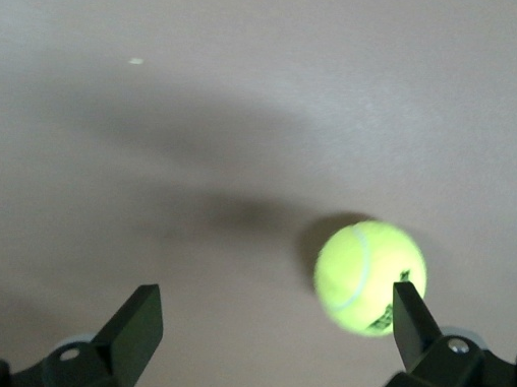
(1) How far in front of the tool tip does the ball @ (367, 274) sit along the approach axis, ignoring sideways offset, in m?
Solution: About 0.053 metres.
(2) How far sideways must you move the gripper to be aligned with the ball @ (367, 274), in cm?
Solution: I'd say 4.7 centimetres to the right.
